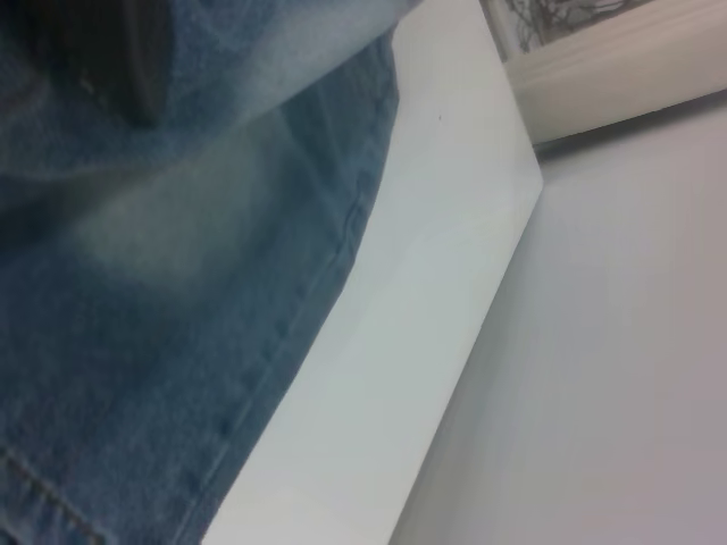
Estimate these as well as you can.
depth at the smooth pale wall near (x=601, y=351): 531 millimeters.
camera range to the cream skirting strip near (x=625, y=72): 969 millimeters.
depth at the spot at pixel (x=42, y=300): 243 millimeters.
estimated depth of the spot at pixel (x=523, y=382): 539 millimeters.
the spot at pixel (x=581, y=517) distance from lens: 391 millimeters.
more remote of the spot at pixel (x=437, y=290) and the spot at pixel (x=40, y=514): The spot at pixel (x=437, y=290).
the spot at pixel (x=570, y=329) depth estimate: 580 millimeters.
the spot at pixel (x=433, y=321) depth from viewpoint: 518 millimeters.
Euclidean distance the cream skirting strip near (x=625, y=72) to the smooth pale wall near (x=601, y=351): 580 millimeters.
